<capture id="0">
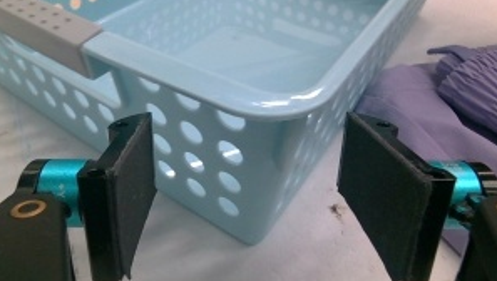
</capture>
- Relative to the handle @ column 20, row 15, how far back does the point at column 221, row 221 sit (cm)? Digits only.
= 3.8
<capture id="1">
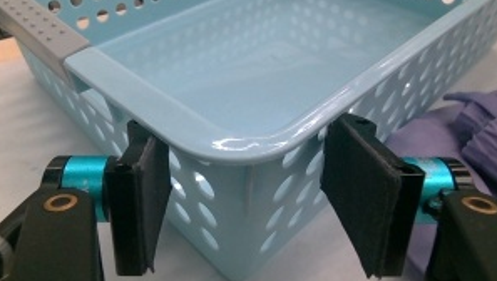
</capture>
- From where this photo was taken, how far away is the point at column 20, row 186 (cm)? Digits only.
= 16.6
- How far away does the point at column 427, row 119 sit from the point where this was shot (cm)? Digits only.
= 18.8
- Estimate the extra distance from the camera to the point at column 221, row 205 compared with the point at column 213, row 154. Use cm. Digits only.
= 2.1
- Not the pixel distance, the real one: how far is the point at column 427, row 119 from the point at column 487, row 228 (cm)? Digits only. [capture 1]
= 13.4
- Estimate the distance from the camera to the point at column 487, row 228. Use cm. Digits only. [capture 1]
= 6.5
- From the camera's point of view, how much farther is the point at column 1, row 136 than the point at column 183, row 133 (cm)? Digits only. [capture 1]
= 10.9
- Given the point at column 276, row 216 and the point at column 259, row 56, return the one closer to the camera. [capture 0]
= point at column 276, row 216
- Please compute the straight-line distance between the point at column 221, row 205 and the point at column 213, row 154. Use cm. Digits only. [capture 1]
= 2.5
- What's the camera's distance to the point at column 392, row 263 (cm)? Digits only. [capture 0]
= 8.6
